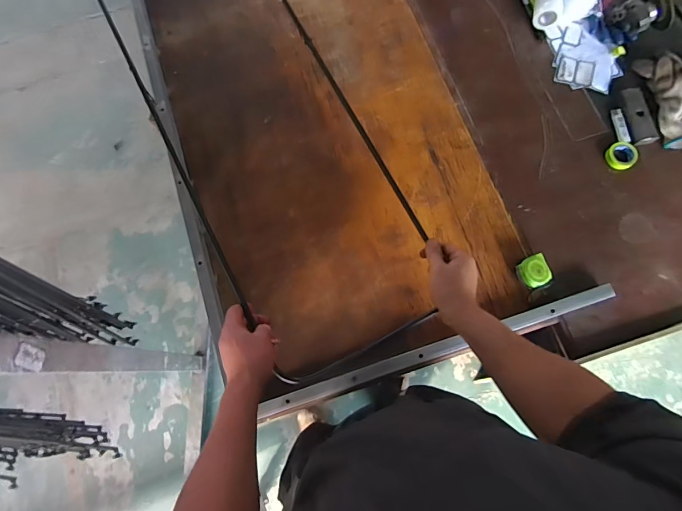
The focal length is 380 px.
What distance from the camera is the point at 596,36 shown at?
0.865 meters

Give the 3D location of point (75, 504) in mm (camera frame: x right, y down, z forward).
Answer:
(-972, 909, 1386)

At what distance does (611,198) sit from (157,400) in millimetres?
1577

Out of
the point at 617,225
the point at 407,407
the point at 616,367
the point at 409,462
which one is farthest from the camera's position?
the point at 616,367

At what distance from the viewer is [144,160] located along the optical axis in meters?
1.668

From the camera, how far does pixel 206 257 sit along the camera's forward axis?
769 millimetres

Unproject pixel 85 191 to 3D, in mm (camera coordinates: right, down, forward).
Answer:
(-1162, -289, 1722)

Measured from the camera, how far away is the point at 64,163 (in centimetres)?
170.3

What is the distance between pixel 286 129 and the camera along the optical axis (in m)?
0.866

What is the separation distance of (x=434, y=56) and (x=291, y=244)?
554 mm

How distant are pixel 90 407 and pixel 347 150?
4.711 ft

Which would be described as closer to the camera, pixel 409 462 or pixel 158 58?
pixel 409 462

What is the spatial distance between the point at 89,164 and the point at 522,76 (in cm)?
175.9

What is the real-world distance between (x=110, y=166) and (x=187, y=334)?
853 mm

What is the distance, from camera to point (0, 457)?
1.084m

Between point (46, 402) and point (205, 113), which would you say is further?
point (46, 402)

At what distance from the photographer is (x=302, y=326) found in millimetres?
744

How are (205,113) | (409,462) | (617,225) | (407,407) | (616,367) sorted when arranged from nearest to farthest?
(409,462) < (407,407) < (617,225) < (205,113) < (616,367)

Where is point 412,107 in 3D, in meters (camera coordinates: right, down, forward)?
(0.162, -0.334, 0.855)

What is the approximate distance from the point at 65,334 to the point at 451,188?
4.155ft

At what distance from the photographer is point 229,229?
2.615 feet

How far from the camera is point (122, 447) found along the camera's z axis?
1424 millimetres

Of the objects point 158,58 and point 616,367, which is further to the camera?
point 616,367
